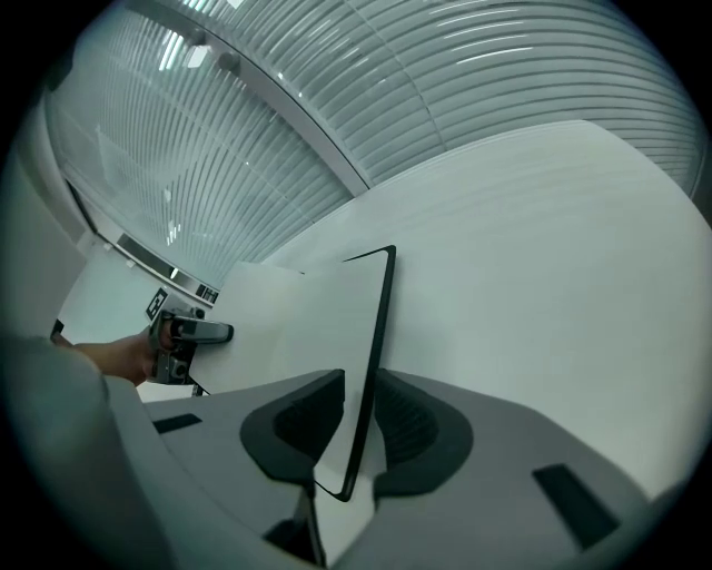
Q1. Estimate how far from the lens the surface at (210, 275) is.
A1. roughly 76.6 cm

Q2. Depth reading at the surface at (236, 199)?
A2. roughly 36.4 cm

Q3. What's the z-distance of the surface at (439, 262) from the camera?
A3. roughly 13.4 cm

Q4. how far away is the surface at (353, 136) from the camera in this shot
A4. roughly 24.1 cm

Q5. which one is more distant the surface at (416, 363) or the surface at (235, 179)
A5. the surface at (235, 179)

Q6. please estimate depth for the surface at (297, 258)
A6. roughly 33.3 cm

